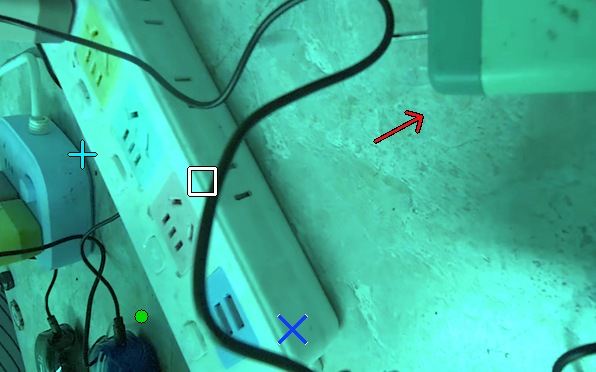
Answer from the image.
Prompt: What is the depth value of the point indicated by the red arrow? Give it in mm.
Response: 119

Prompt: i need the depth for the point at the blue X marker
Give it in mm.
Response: 148

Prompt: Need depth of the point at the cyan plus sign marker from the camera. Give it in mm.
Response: 315

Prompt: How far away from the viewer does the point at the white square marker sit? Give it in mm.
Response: 160

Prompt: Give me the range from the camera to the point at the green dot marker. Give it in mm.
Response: 303

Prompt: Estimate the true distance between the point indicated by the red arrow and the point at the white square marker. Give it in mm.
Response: 88

